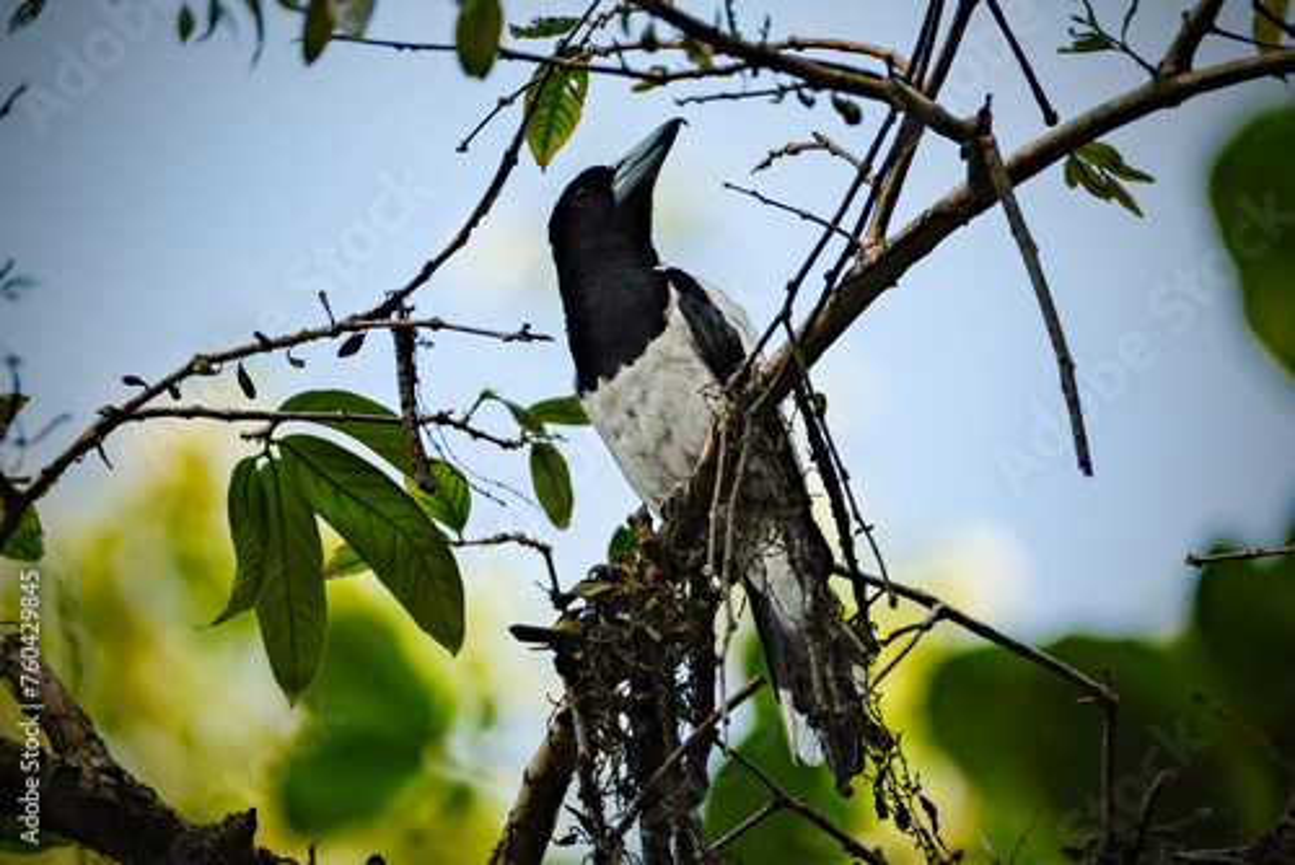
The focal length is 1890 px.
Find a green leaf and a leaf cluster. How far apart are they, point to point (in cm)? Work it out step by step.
Green leaf: pixel (291, 586), depth ≈ 76.8 cm
Leaf cluster: pixel (361, 524), depth ≈ 75.9 cm
Offset across the image ≈ 3.9 cm
Depth offset = 76.8 − 75.9 = 0.9 cm
Total distance = √(offset across the image² + depth offset²) = √(3.9² + 0.9²) = 4.0 cm
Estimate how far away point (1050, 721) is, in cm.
99.5
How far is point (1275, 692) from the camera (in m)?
0.96
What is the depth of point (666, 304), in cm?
99.0
